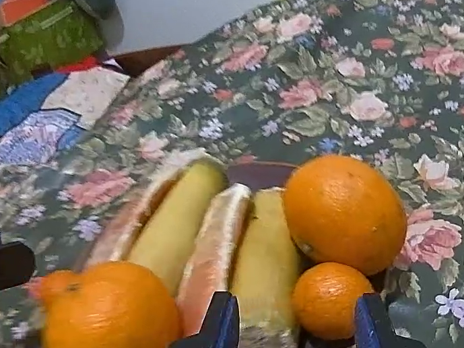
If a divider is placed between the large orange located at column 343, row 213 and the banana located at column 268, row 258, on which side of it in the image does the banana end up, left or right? left
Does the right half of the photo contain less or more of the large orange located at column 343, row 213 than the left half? more
